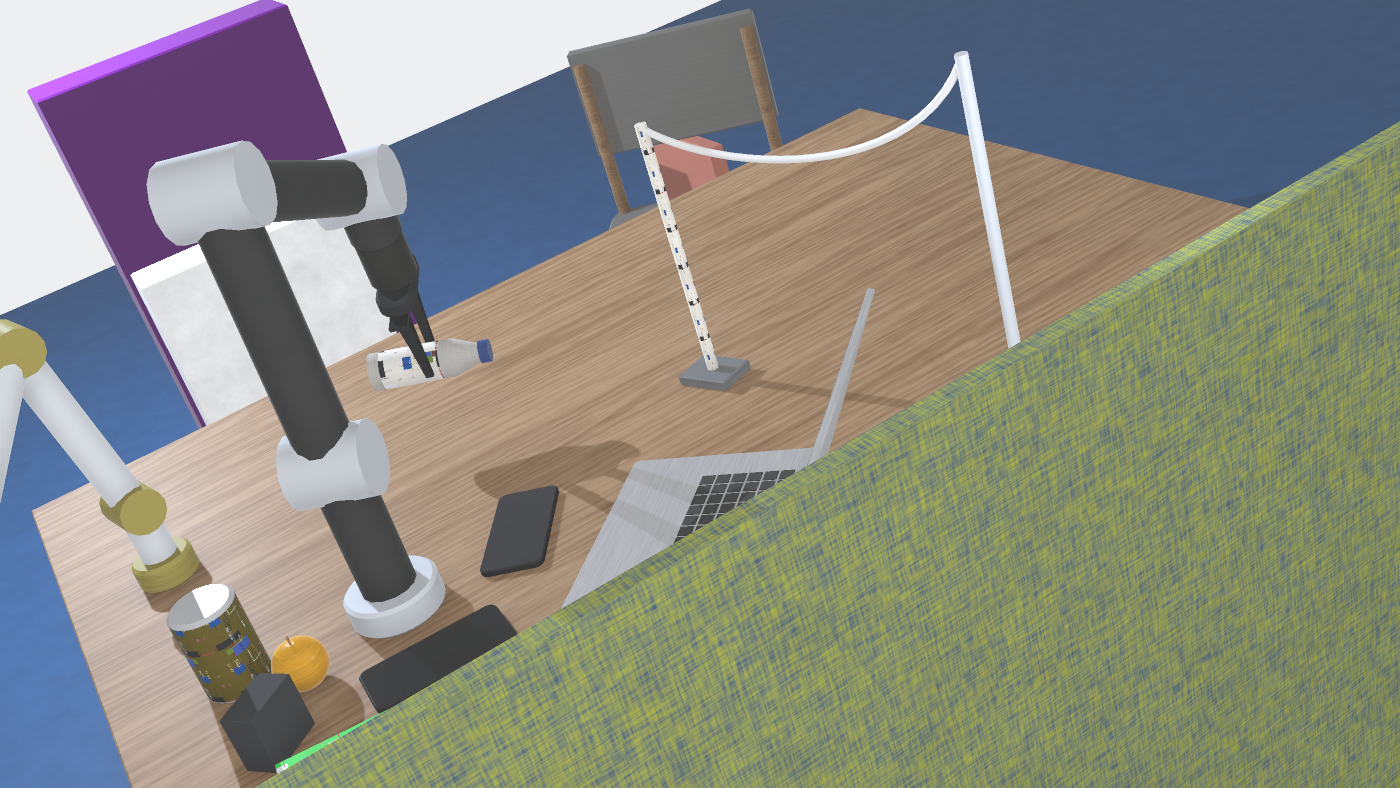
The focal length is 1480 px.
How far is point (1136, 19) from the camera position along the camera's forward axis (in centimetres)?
496.3

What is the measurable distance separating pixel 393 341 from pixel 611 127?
119.2 cm

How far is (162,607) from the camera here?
5.857ft

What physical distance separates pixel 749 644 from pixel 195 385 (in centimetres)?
192.1

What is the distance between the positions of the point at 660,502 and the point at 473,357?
1.223ft

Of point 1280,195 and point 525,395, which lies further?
point 525,395

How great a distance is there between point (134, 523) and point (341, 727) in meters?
0.454

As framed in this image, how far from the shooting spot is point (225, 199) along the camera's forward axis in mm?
1371

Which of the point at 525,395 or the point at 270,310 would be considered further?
the point at 525,395

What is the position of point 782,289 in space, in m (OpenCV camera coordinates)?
(0.116, -0.147, 2.080)

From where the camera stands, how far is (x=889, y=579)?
3.605 feet

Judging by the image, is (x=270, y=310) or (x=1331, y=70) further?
(x=1331, y=70)

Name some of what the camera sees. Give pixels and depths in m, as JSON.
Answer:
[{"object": "box", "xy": [267, 722], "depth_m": 1.443}]

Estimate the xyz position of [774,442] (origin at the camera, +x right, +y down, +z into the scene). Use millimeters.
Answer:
(88, 57, 1738)

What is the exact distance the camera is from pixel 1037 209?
2.084 meters

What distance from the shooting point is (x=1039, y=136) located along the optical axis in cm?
433.8

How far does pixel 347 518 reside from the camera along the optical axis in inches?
61.03

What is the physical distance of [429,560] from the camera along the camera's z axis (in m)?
1.653
